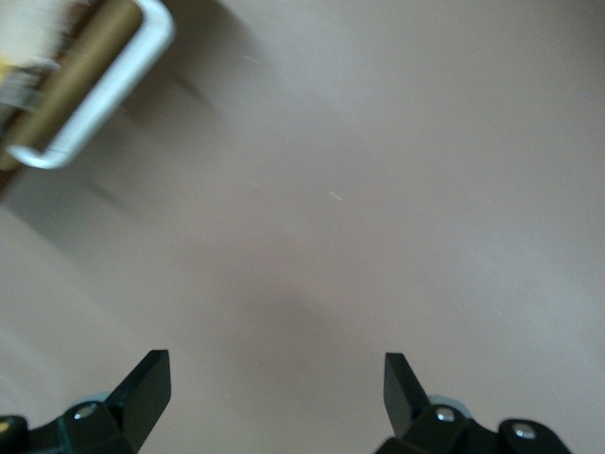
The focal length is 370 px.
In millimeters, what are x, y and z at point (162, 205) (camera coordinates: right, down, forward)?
(-178, -28, 456)

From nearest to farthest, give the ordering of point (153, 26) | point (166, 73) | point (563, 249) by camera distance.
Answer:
point (153, 26) → point (166, 73) → point (563, 249)

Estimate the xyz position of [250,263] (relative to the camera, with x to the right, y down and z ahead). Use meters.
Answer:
(-0.070, 0.045, 0.470)

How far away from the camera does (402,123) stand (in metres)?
0.443

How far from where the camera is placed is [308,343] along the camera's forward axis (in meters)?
0.489

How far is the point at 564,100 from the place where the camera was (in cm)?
44.0

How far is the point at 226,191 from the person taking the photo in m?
0.454

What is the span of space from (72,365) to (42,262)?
14.6 cm

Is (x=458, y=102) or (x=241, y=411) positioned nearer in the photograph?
(x=458, y=102)

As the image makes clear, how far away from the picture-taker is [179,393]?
1.641 ft

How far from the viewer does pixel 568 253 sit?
47.2 centimetres

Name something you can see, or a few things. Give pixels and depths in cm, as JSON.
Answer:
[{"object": "handle", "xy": [95, 104], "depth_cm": 29.4}]

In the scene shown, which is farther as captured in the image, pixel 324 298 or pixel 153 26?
pixel 324 298

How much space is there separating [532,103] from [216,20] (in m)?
0.390

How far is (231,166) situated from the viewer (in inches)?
17.67

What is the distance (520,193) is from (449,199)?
9.0 centimetres

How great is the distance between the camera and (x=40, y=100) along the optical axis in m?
0.279

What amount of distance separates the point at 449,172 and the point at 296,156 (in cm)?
19.1
